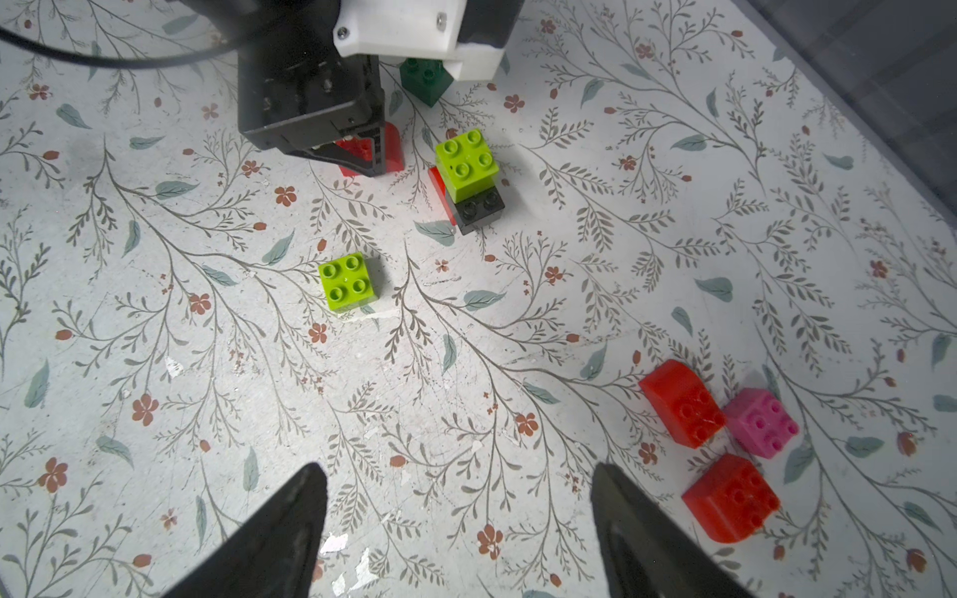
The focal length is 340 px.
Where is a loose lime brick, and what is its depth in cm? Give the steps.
Pixel: (348, 282)
Opposite edges: (339, 258), (354, 307)
Apparent size = √((354 - 339)² + (307 - 258)²) = 51 px
True size ≈ 3.5 cm
Depth = focal length × true size / apparent size = 340 × 3.5 / 51 = 23.3 cm
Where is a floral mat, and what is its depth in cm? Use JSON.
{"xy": [155, 336], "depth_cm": 23.9}
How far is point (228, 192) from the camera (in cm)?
26.0
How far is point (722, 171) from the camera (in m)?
0.29
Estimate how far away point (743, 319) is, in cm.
26.7
